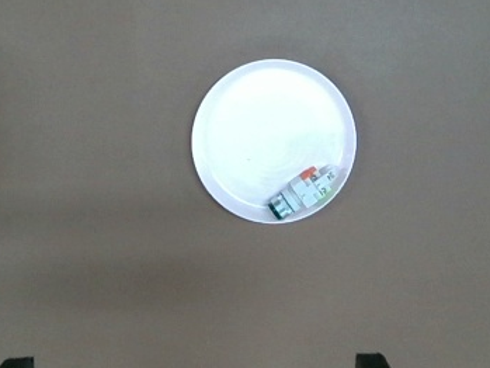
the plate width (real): 0.185 meters
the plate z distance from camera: 0.620 meters
